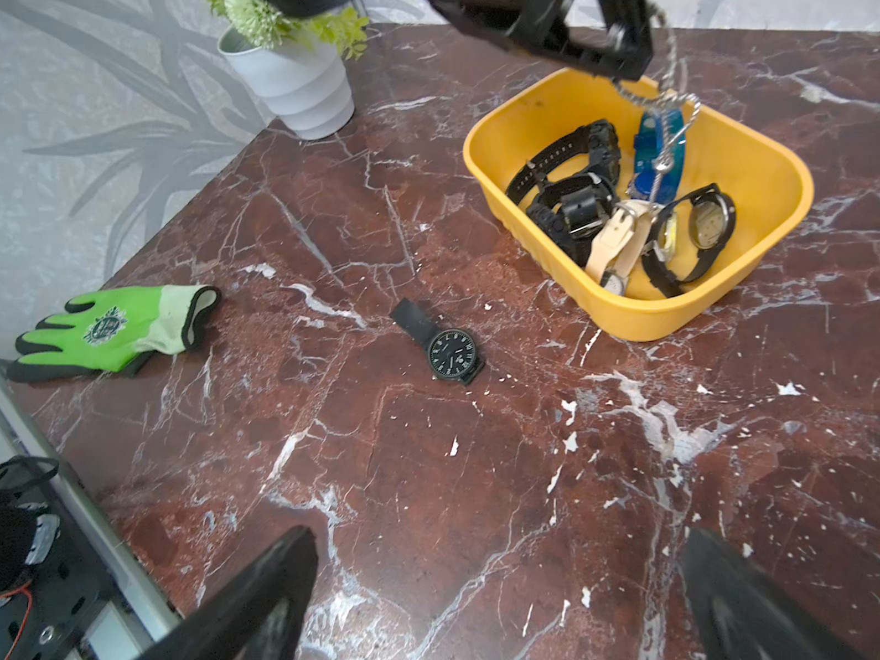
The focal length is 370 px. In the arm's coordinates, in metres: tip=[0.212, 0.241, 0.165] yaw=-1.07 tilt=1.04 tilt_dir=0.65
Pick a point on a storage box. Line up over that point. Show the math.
Storage box: pixel (731, 155)
Where the gripper would land: (559, 566)
Offset right in the image ≈ 0.152 m
Offset up in the image ≈ 0.245 m
Image right, in the arm's axes = (cos(yaw), sin(yaw)) = (cos(-1.07), sin(-1.07)) = (0.480, -0.877)
Image up, in the arm's axes = (-sin(yaw), cos(yaw)) = (0.877, 0.480)
Move = offset right * image right + offset up * image up = 0.152 * (0.480, -0.877) + 0.245 * (0.877, 0.480) = (0.288, -0.016) m
Goal = tip + move = (0.212, 0.241) + (0.288, -0.016) = (0.500, 0.225) m
Distance to move = sqrt(0.288^2 + (-0.016)^2) = 0.288 m
Lined up already (within 0.02 m)? 0.288 >= 0.02, so no
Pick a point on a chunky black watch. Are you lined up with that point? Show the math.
Chunky black watch: pixel (599, 142)
Where the gripper would land: (559, 566)
Offset right in the image ≈ 0.060 m
Offset up in the image ≈ 0.283 m
Image right, in the arm's axes = (cos(yaw), sin(yaw)) = (cos(-1.07), sin(-1.07)) = (0.480, -0.877)
Image up, in the arm's axes = (-sin(yaw), cos(yaw)) = (0.877, 0.480)
Move = offset right * image right + offset up * image up = 0.060 * (0.480, -0.877) + 0.283 * (0.877, 0.480) = (0.277, 0.083) m
Goal = tip + move = (0.212, 0.241) + (0.277, 0.083) = (0.489, 0.324) m
Distance to move = sqrt(0.277^2 + 0.083^2) = 0.289 m
Lined up (within 0.02 m)? 0.289 >= 0.02, so no
